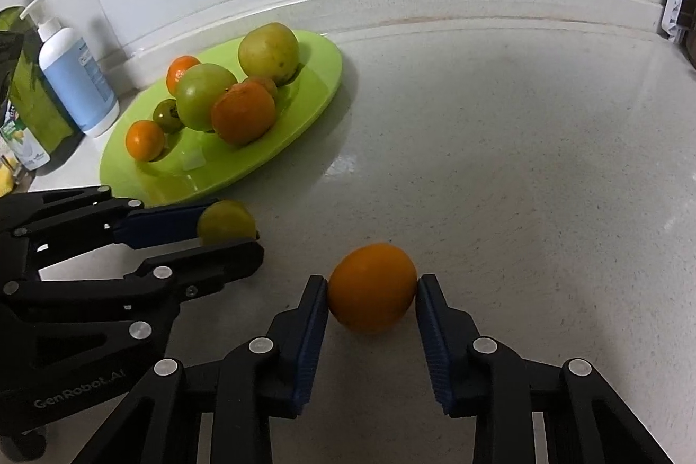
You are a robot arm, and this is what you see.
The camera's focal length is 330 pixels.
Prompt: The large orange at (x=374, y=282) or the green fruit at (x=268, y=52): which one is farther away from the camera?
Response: The green fruit.

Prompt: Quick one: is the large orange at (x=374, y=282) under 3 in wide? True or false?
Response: True.

